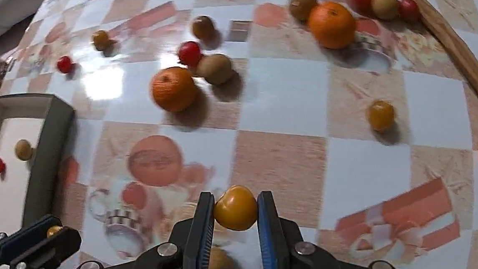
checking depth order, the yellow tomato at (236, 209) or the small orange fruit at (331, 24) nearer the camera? the yellow tomato
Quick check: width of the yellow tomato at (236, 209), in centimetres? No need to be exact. 2 cm
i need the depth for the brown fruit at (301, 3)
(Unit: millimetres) 189 mm
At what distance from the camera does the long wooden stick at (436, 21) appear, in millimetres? 166 mm
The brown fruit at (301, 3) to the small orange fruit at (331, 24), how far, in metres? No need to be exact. 0.04 m
